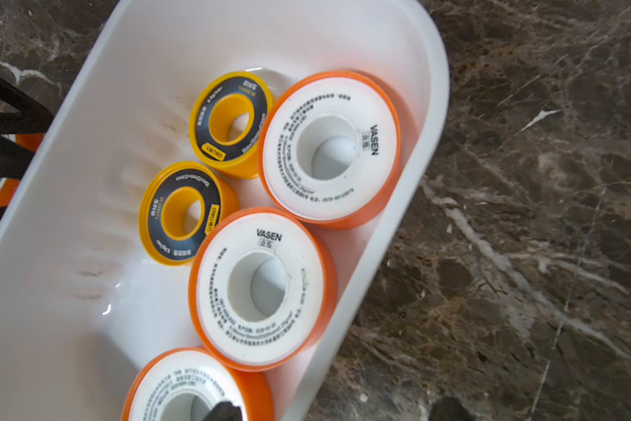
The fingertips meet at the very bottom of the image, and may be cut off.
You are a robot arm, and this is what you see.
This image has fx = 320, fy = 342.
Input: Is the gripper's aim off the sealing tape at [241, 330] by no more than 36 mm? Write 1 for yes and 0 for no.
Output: 0
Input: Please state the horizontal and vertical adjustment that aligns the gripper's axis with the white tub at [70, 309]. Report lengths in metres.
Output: left: 0.161 m, down: 0.034 m
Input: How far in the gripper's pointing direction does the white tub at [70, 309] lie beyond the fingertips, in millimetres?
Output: ~87 mm
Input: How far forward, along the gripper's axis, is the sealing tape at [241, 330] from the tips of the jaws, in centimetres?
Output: ~5.2 cm
